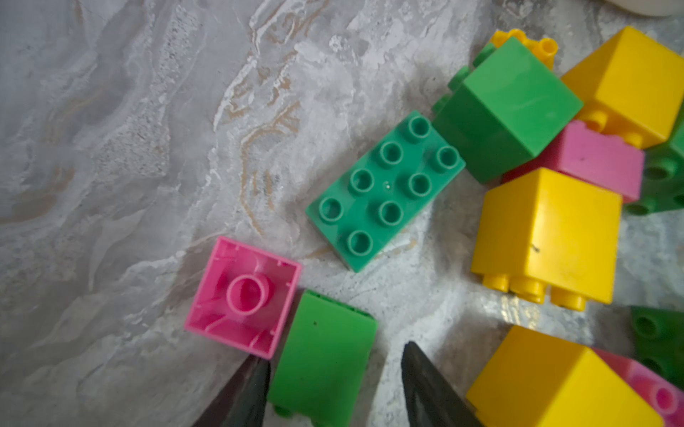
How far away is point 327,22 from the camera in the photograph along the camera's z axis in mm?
130

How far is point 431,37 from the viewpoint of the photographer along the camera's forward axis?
0.431 feet

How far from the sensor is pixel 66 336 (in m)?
0.10

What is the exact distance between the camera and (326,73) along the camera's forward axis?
0.12 metres

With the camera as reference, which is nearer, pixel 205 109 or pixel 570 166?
pixel 570 166

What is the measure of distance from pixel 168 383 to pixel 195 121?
11.1 cm

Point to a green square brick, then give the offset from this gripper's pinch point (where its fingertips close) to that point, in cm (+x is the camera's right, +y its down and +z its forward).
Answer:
[326, 373], offset (-0.2, 0.0, -0.9)

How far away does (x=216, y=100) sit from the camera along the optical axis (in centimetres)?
12.0

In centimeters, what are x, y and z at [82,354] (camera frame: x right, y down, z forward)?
(-10.6, 5.2, 10.0)

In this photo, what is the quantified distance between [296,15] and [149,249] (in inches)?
5.26

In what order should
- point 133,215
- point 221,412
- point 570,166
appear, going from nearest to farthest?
point 221,412, point 570,166, point 133,215

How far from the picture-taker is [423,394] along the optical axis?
0.236 feet

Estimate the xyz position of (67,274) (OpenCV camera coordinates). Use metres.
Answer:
(-0.117, 0.022, 0.104)

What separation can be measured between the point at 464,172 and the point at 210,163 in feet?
0.41

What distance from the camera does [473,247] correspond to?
0.11 m

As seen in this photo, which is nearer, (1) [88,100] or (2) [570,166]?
(2) [570,166]

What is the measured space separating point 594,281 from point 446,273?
4.8 cm

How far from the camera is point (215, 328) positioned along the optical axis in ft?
0.29
